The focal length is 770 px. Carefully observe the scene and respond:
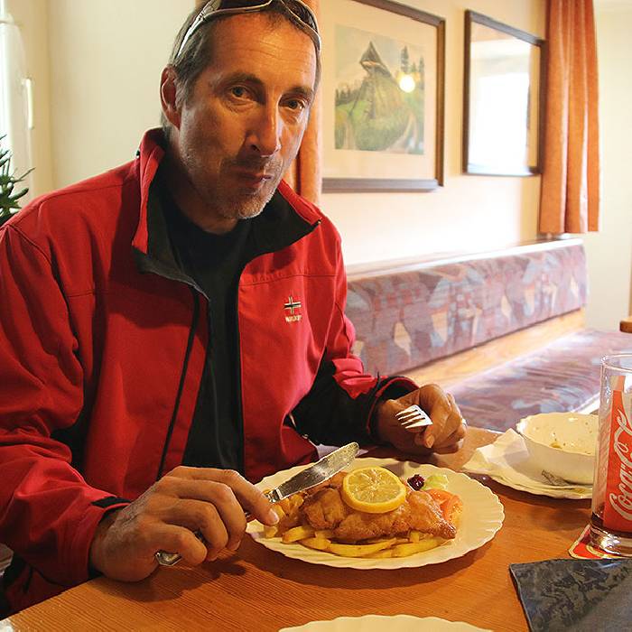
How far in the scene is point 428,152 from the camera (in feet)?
11.4

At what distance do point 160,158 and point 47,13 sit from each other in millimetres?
1681

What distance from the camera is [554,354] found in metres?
3.89

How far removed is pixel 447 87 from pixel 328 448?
2.12m

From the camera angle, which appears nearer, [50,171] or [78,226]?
[78,226]

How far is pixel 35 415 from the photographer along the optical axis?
109 centimetres

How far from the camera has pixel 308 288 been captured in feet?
4.91

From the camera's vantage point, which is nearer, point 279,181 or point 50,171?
point 279,181

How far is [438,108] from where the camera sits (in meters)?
3.50

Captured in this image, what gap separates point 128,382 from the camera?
1207 millimetres

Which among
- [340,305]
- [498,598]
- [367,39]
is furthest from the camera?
[367,39]

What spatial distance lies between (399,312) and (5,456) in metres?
1.92

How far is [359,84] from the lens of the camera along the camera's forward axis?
3.01 meters

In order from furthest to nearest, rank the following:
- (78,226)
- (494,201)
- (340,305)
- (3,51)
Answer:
(494,201), (3,51), (340,305), (78,226)

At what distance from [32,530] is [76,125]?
6.56 feet

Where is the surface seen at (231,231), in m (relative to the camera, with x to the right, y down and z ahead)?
(-0.16, -0.16, 1.42)

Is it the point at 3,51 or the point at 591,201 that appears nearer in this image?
the point at 3,51

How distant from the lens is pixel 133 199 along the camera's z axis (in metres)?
1.28

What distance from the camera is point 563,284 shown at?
4.20 metres

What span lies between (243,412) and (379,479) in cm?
44

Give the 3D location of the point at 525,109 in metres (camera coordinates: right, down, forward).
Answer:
(1.17, -1.16, 4.31)

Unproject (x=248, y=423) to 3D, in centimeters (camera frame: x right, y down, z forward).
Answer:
(-12, 19, 137)

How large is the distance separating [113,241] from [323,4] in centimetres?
192
